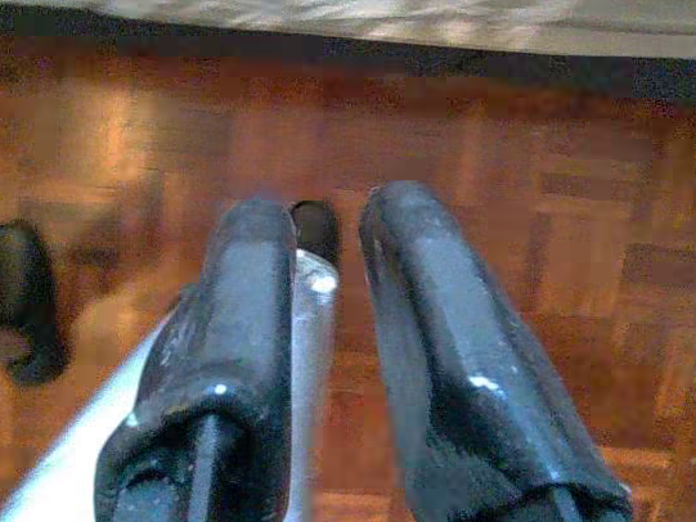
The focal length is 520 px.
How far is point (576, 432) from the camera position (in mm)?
62

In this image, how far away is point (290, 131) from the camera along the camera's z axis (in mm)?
642

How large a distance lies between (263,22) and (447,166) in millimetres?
338

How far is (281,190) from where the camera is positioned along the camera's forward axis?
0.654m

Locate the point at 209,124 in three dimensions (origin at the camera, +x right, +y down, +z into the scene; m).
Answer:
(-0.175, -0.172, 0.636)

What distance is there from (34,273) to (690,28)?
0.715 metres

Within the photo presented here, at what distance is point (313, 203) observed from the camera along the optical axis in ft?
2.129

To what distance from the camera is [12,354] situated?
0.598m

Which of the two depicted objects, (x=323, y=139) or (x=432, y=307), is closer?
(x=432, y=307)

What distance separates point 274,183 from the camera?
0.652 metres

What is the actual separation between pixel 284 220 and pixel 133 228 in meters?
0.627

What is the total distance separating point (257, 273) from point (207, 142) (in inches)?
24.15

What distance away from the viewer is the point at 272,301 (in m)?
0.066

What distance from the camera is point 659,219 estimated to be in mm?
692

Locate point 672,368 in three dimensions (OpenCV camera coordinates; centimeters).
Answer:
(44.6, 14.8, 73.0)

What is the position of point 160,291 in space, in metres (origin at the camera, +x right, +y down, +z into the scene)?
(-0.248, 0.040, 0.667)

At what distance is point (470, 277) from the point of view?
68mm

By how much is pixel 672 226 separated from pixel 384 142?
398 millimetres

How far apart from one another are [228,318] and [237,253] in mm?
13

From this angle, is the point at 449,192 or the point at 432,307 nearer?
the point at 432,307

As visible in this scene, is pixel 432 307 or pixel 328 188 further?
pixel 328 188
